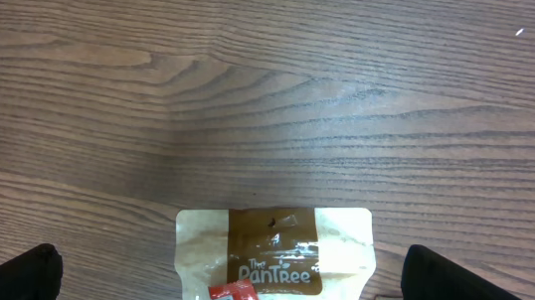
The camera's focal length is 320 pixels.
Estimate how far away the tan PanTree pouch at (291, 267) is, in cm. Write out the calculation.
Physical size ≈ 15.6 cm
Edge pixels: (175, 267), (375, 267)
Size in pixels = 375 − 175 = 200 px
Distance = focal length × physical size ÷ size in pixels = 320 × 15.6 ÷ 200 = 25.0 cm
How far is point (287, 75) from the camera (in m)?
0.255
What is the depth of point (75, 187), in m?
0.281
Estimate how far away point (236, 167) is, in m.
0.264
